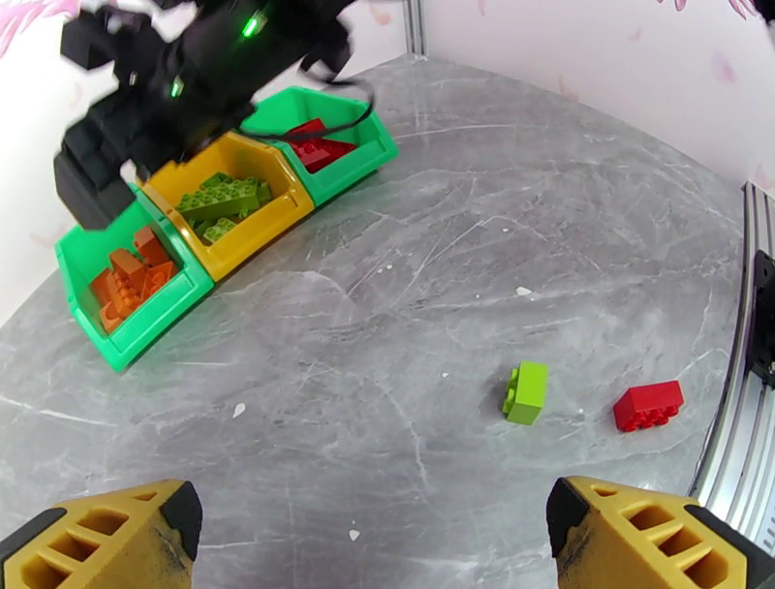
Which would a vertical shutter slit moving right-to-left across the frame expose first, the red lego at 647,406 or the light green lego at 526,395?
The red lego.
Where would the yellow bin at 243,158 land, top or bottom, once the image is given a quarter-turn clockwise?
Top.
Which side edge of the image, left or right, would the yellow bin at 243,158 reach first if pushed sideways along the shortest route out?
Left.
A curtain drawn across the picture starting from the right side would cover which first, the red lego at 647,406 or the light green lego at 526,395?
The red lego.
